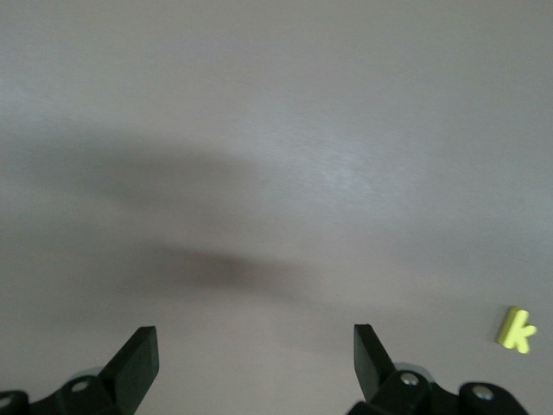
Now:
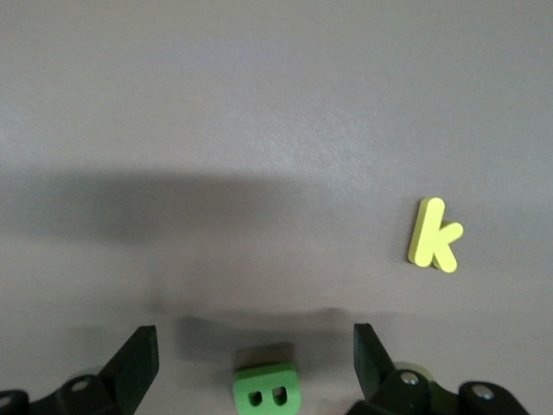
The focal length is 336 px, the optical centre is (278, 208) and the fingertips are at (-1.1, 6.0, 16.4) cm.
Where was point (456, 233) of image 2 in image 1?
[531, 331]
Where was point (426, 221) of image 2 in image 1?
[514, 322]
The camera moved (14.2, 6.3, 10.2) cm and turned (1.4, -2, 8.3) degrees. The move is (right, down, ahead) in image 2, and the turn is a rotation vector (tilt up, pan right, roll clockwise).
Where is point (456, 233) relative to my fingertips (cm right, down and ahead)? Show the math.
Match in image 1: (531, 331)
Lens distortion: small
Corrected for the turn = (531, 331) rotated by (-1.4, 2, -8.3) degrees = (569, 304)
Parallax in x = 569 - 456 = 113 px
Pixels from centre = 569 - 278 = 291 px
Depth = (focal length × move right - pixels from centre × move ahead) / parallax = (336 × 14.2 - 291 × 10.2) / 113 = (4771.2 - 2968.2) / 113 = 1803 / 113 = 16.0 cm
Right of the camera = (x - centre x) × depth / focal length = (456 - 278) × 16.0 / 336 = 8.5 cm
Down from the camera = (y - centre y) × depth / focal length = (233 - 208) × 16.0 / 336 = 1.2 cm
From the fingertips = (right, down, depth) - fingertips = (8.5, 1.2, 16.0) - (-1.1, 6.0, 16.4) = (9.6, -4.8, -0.4) cm
Between the fingers? no
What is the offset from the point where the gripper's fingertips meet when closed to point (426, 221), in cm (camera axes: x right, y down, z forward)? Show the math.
Match in image 1: (514, 322)
Lens distortion: small
Corrected for the turn = (514, 322) rotated by (-1.4, 2, -8.3) degrees = (549, 297)
Parallax in x = 549 - 426 = 123 px
Pixels from centre = 549 - 278 = 271 px
Depth = (focal length × move right - pixels from centre × move ahead) / parallax = (336 × 14.2 - 271 × 10.2) / 123 = (4771.2 - 2764.2) / 123 = 2007 / 123 = 16.3 cm
Right of the camera = (x - centre x) × depth / focal length = (426 - 278) × 16.3 / 336 = 7.2 cm
Down from the camera = (y - centre y) × depth / focal length = (221 - 208) × 16.3 / 336 = 0.6 cm
From the fingertips = (right, down, depth) - fingertips = (7.2, 0.6, 16.3) - (-1.1, 6.0, 16.4) = (8.3, -5.4, -0.1) cm
Between the fingers? no
